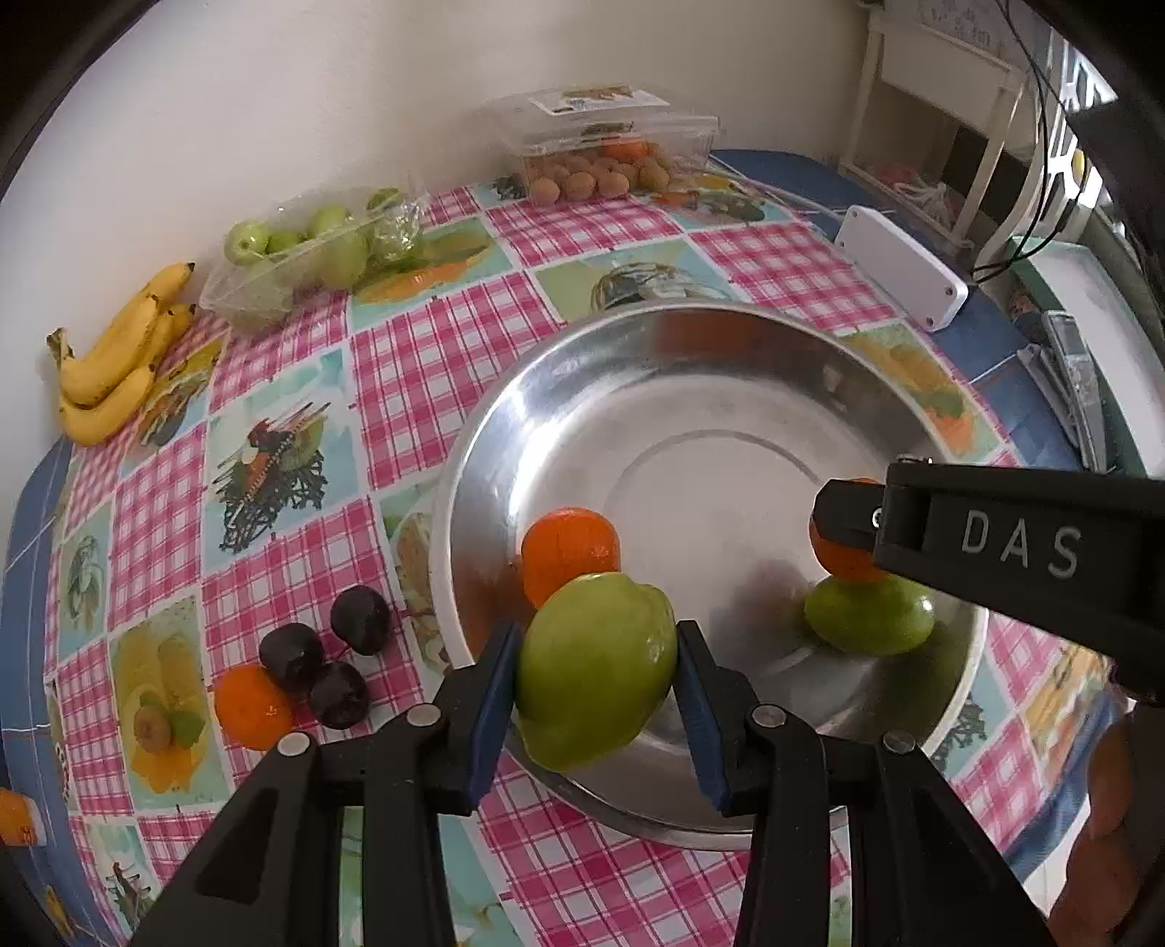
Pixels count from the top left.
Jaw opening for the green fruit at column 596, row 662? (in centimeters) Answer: 3.6 centimeters
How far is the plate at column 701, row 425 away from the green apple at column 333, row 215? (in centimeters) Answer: 34.5 centimeters
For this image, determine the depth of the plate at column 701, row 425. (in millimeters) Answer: 204 millimeters
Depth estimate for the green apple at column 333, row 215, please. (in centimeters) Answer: 26.8 centimeters
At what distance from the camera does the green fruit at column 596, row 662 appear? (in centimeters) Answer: 9.2 centimeters
